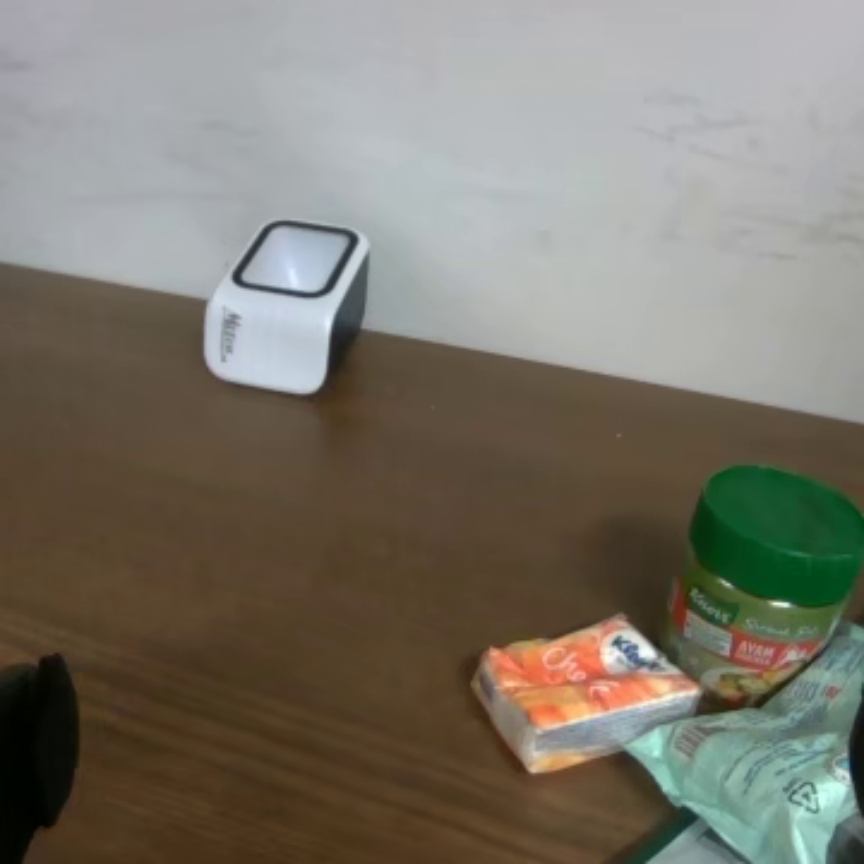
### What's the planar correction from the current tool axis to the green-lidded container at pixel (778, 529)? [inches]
right by 5.0 and down by 3.4

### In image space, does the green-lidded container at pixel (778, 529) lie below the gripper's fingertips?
no

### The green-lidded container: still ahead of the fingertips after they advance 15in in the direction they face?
no

